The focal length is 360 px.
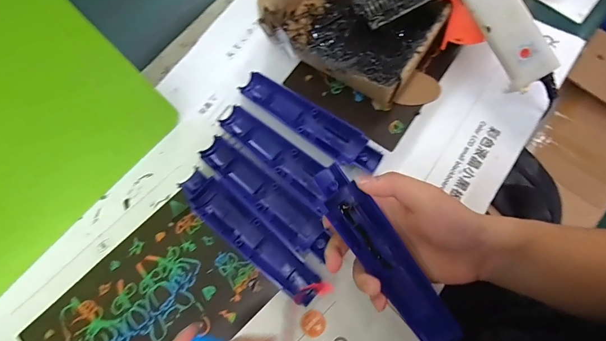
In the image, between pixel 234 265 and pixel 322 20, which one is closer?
pixel 234 265

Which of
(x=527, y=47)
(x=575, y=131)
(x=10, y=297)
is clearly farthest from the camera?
(x=575, y=131)

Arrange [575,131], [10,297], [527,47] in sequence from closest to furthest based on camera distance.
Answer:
[527,47]
[10,297]
[575,131]

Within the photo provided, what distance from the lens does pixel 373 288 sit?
273 millimetres

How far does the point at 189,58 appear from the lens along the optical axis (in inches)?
16.51

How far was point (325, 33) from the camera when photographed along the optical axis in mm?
408

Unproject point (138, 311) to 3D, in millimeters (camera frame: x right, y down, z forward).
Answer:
(-155, 133, 347)

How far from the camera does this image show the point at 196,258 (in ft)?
1.168

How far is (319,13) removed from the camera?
41.7 centimetres

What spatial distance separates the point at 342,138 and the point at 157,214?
205 millimetres

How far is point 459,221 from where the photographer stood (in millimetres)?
252

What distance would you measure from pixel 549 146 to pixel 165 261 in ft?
2.689

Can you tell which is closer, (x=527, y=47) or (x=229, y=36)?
(x=527, y=47)

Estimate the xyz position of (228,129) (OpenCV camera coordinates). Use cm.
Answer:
(-7.8, -4.3, 37.7)

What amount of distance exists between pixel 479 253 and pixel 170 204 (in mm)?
293

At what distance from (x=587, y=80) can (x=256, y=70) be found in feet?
2.737

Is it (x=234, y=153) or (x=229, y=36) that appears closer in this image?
(x=234, y=153)

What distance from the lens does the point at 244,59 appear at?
41.2 cm

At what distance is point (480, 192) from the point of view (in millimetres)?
345

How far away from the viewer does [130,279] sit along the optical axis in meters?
0.355

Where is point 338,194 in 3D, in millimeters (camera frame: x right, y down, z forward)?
(29, 19, 292)

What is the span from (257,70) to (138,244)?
22.2cm

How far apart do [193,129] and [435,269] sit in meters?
0.281
